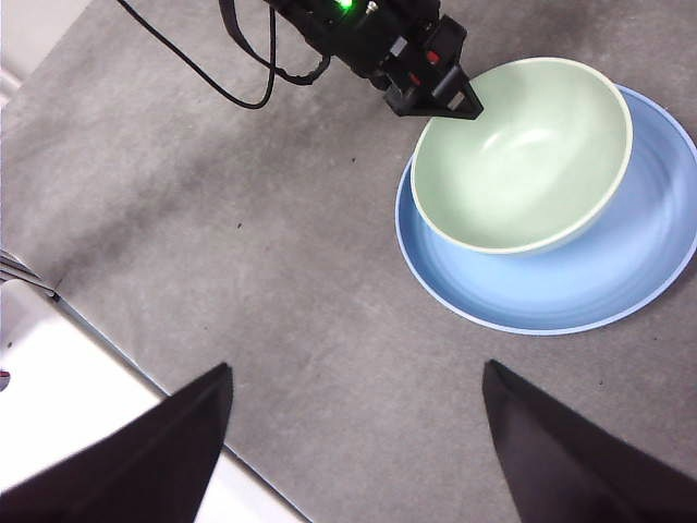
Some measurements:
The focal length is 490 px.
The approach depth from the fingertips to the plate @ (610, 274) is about 8 inches.
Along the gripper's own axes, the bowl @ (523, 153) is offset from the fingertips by 5 inches right, 1 inch up and 10 inches forward.
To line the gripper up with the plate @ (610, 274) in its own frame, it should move 7 inches right and 2 inches down.
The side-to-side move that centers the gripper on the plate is 7 inches right.
